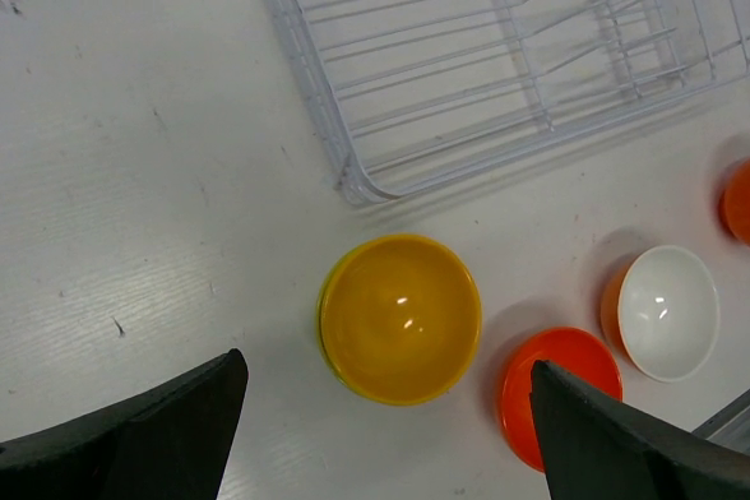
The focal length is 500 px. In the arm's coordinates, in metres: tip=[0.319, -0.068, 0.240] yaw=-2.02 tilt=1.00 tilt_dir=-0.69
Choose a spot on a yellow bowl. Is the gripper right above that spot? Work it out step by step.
Yellow bowl: pixel (398, 306)
Spot straight below the gripper: (291, 353)
Offset right in the image: about 0.073 m
Offset up in the image: about 0.034 m
Image right, in the arm's axes = (cos(yaw), sin(yaw)) = (cos(-2.02), sin(-2.02)) = (-0.434, -0.901)
Image up, in the arm's axes = (-sin(yaw), cos(yaw)) = (0.901, -0.434)
Move = offset right * image right + offset up * image up = 0.073 * (-0.434, -0.901) + 0.034 * (0.901, -0.434) = (-0.001, -0.081) m
Target = tip + move = (0.319, -0.068) + (-0.001, -0.081) = (0.318, -0.149) m
Length of the move = sqrt((-0.001)^2 + (-0.081)^2) = 0.081 m
Lined up (within 0.02 m)? 0.081 >= 0.02, so no
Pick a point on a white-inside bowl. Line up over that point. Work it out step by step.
White-inside bowl: pixel (667, 305)
Spot straight below the gripper: (291, 353)
Offset right in the image: about 0.346 m
Offset up in the image: about 0.046 m
Image right, in the arm's axes = (cos(yaw), sin(yaw)) = (cos(-2.02), sin(-2.02)) = (-0.434, -0.901)
Image up, in the arm's axes = (-sin(yaw), cos(yaw)) = (0.901, -0.434)
Move = offset right * image right + offset up * image up = 0.346 * (-0.434, -0.901) + 0.046 * (0.901, -0.434) = (-0.109, -0.332) m
Target = tip + move = (0.319, -0.068) + (-0.109, -0.332) = (0.210, -0.400) m
Length of the move = sqrt((-0.109)^2 + (-0.332)^2) = 0.349 m
Lined up already (within 0.02 m)? 0.349 >= 0.02, so no
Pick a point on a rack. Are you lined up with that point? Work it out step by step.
Rack: pixel (429, 95)
Spot straight below the gripper: (291, 353)
Offset right in the image: about 0.105 m
Offset up in the image: about 0.210 m
Image right, in the arm's axes = (cos(yaw), sin(yaw)) = (cos(-2.02), sin(-2.02)) = (-0.434, -0.901)
Image up, in the arm's axes = (-sin(yaw), cos(yaw)) = (0.901, -0.434)
Move = offset right * image right + offset up * image up = 0.105 * (-0.434, -0.901) + 0.210 * (0.901, -0.434) = (0.144, -0.186) m
Target = tip + move = (0.319, -0.068) + (0.144, -0.186) = (0.463, -0.254) m
Length of the move = sqrt(0.144^2 + (-0.186)^2) = 0.235 m
Lined up (within 0.02 m)? 0.235 >= 0.02, so no
